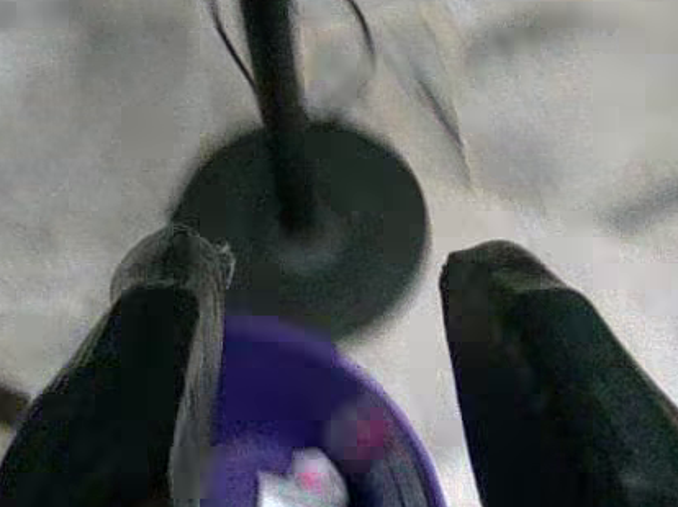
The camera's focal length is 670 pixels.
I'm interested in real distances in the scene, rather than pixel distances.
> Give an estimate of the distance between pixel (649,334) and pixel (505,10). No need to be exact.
428 millimeters
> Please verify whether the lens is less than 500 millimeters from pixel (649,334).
no
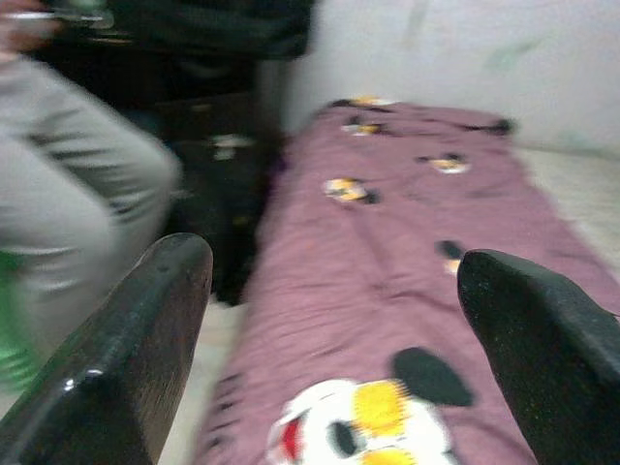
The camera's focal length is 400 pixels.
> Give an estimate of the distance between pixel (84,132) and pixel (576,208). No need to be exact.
1148 millimeters
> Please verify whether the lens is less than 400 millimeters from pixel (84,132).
no
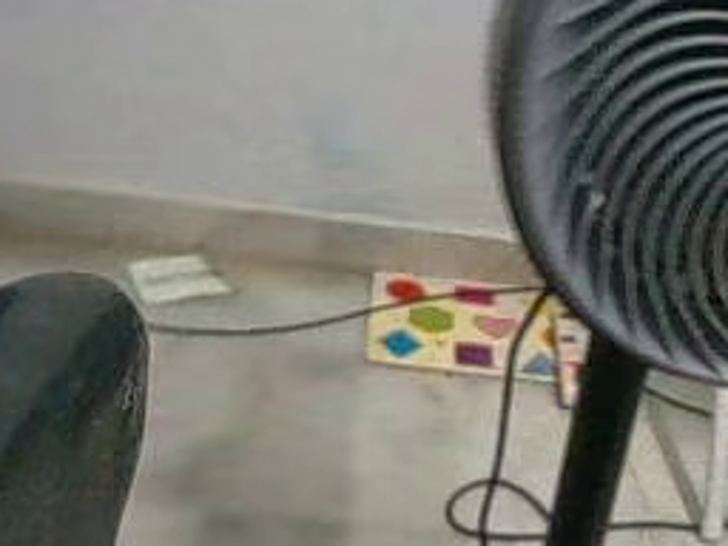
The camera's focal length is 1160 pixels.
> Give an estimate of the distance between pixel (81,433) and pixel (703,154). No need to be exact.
412 millimeters
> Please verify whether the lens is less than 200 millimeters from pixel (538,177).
no
